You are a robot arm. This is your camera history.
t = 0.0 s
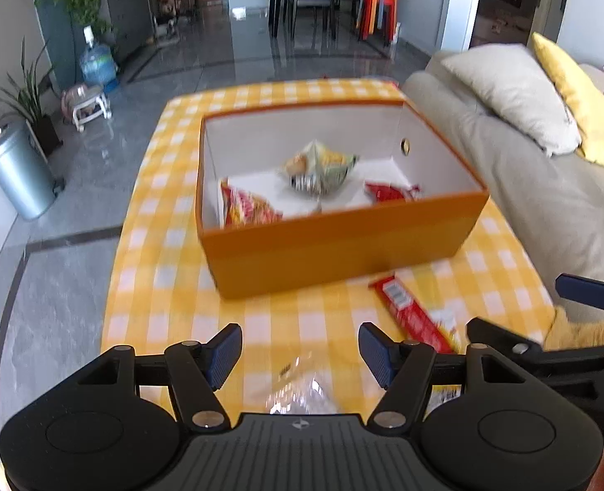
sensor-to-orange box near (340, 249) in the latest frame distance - 11 inches
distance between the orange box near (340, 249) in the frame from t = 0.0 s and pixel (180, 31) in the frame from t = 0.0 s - 162 inches
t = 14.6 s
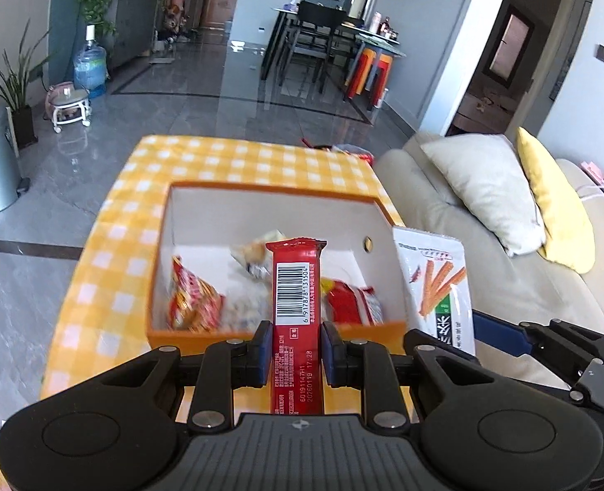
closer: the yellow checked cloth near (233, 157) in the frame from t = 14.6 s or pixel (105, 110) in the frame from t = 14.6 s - the yellow checked cloth near (233, 157) in the frame from t = 14.6 s
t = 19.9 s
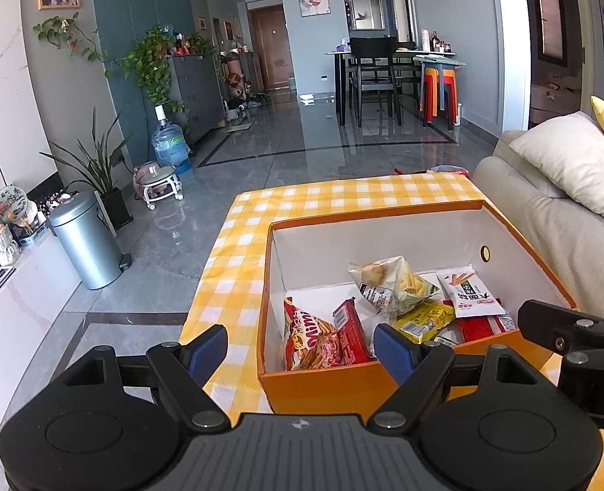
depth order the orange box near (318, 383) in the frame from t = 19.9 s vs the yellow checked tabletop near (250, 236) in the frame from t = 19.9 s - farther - the yellow checked tabletop
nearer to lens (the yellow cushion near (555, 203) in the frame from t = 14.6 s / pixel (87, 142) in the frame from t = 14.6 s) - the yellow cushion near (555, 203) in the frame from t = 14.6 s
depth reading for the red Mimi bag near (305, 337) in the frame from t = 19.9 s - 11 inches
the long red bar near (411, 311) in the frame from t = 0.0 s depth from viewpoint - 11 inches
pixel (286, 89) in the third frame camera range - 195 inches
